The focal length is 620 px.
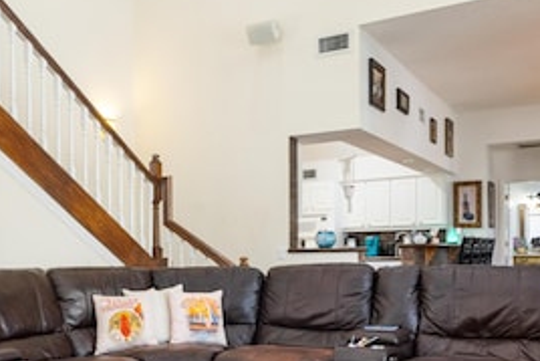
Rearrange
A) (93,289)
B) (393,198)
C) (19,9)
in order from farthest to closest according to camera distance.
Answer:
(393,198) > (19,9) > (93,289)

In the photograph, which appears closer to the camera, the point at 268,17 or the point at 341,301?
the point at 341,301

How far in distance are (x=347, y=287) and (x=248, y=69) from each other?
126 inches

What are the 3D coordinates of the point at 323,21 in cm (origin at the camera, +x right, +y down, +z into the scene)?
(46, -147, 627)

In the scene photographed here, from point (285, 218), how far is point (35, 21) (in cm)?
314

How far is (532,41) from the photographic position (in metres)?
6.64

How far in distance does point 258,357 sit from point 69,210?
1992mm

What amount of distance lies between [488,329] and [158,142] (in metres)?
4.50

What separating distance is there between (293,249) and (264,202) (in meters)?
0.57

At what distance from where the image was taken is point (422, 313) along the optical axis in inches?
153

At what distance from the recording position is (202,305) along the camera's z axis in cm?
413

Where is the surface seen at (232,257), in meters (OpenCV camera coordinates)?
(-0.41, 0.83, 6.53)

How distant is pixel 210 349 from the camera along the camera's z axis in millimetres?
3764

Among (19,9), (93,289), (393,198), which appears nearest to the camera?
(93,289)

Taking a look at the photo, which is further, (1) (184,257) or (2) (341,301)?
(1) (184,257)

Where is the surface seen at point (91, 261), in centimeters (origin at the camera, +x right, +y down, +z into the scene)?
(-145, 65, 483)

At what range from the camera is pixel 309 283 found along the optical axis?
14.0 feet

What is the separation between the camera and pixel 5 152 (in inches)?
162

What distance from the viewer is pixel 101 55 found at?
22.7ft

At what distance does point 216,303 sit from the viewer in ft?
13.7

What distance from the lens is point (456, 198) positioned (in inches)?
366

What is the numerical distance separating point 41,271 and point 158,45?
12.8ft

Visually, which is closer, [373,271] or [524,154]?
[373,271]
